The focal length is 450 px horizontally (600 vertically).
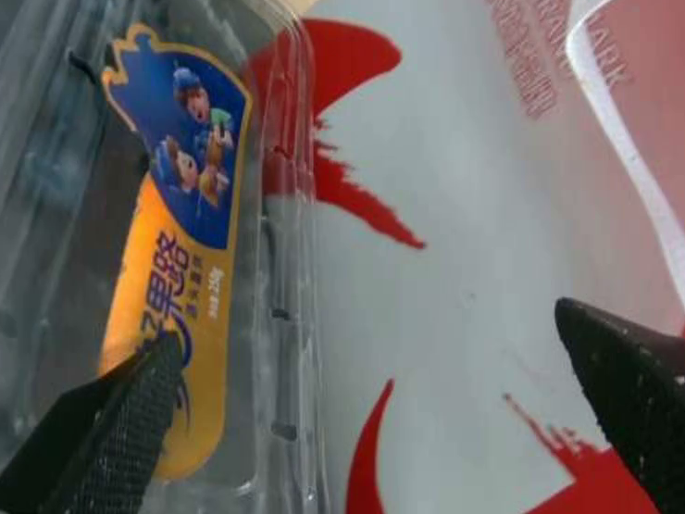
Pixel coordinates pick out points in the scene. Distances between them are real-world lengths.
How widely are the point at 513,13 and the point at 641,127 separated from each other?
61 mm

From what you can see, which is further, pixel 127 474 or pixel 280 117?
pixel 280 117

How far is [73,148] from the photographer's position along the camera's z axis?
0.514 ft

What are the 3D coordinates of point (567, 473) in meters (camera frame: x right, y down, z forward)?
(0.083, 0.060, 0.163)

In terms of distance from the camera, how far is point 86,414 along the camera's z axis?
0.08 m

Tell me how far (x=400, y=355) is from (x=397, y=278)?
1.00 inches

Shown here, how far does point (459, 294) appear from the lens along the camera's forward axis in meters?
0.18

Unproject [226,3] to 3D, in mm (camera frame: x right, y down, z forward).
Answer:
(-75, -123, 296)

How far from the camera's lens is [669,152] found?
153 mm

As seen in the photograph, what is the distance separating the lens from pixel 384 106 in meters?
0.21

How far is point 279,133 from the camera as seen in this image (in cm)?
24.6

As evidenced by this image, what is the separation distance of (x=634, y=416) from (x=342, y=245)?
143 millimetres

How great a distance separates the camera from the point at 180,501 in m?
0.15

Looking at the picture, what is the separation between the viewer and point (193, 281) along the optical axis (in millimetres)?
129

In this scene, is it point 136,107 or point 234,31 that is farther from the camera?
point 234,31

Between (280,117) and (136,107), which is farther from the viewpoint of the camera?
(280,117)

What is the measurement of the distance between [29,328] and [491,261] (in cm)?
15.9
